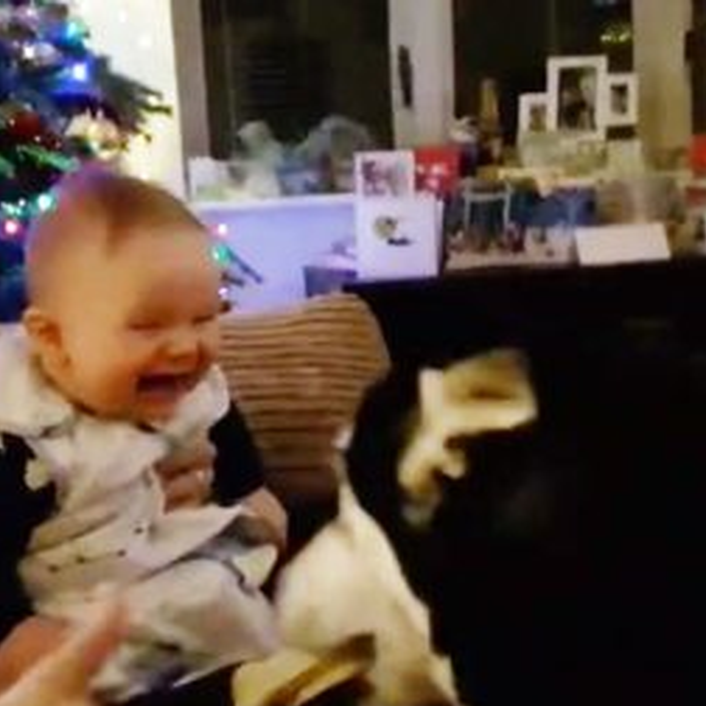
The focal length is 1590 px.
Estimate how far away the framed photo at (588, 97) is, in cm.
395.7
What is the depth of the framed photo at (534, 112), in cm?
394.3
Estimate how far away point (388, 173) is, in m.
3.736
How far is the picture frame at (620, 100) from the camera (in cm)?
391.8
